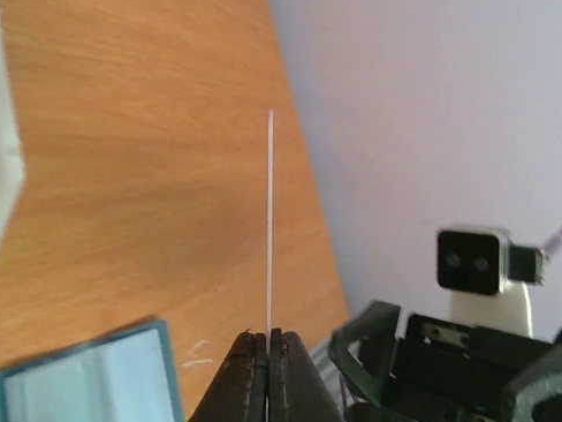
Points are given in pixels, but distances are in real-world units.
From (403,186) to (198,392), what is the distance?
0.469 m

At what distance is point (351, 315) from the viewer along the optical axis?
2.692ft

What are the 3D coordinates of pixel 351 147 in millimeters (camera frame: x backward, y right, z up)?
(-781, 122, 111)

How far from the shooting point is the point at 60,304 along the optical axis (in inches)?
13.59

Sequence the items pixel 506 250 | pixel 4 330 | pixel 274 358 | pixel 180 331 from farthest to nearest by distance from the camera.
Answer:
pixel 180 331 > pixel 4 330 > pixel 506 250 > pixel 274 358

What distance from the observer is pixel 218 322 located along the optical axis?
1.621 feet

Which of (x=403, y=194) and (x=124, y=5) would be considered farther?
(x=403, y=194)

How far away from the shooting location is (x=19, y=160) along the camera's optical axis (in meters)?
0.262

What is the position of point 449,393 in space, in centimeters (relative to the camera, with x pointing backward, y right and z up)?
(-28.5, 10.4, -11.3)

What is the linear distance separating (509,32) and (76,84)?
0.592 metres

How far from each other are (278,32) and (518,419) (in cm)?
76.5

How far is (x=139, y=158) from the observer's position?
1.473 feet

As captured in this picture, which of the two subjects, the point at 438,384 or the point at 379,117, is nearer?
the point at 438,384

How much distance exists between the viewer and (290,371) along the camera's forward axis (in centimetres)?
7.4

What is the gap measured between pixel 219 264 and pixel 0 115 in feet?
0.985

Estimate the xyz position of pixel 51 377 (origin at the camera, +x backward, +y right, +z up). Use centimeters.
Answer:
(-31.4, -16.2, -11.7)

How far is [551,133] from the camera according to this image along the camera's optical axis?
64.2 centimetres

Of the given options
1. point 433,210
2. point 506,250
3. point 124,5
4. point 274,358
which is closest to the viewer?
point 274,358

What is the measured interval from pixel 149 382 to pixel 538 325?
0.562m

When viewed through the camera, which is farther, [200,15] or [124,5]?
[200,15]

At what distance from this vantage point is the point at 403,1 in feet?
2.349

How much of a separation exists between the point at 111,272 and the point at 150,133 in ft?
0.515

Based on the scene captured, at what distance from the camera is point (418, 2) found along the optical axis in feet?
2.315
